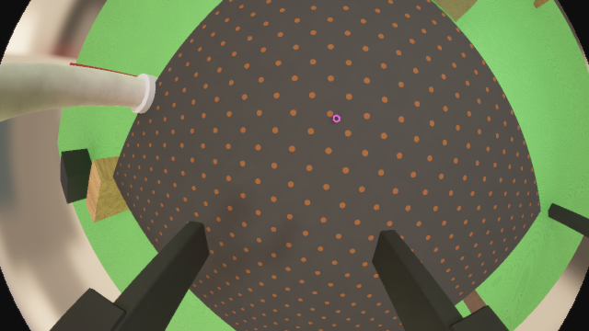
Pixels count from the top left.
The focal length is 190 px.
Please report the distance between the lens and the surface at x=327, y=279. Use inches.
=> About 11.7 in
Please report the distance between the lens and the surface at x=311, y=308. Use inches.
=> About 12.4 in
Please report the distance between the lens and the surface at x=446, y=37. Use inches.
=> About 7.9 in
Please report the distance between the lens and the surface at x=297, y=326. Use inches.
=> About 13.0 in
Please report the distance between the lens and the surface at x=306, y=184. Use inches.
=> About 11.1 in
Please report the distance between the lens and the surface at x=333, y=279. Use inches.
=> About 11.6 in
